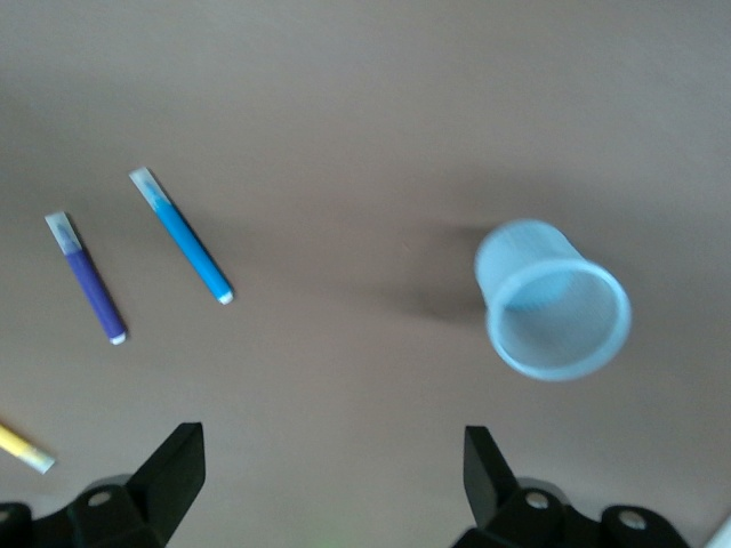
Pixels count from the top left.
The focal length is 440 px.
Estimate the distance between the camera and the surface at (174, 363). 45.1 cm
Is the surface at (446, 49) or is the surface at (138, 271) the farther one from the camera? the surface at (138, 271)
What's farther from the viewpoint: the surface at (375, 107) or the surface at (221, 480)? the surface at (221, 480)
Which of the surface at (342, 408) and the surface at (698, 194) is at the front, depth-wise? the surface at (698, 194)
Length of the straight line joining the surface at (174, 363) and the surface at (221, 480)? 16.5 cm
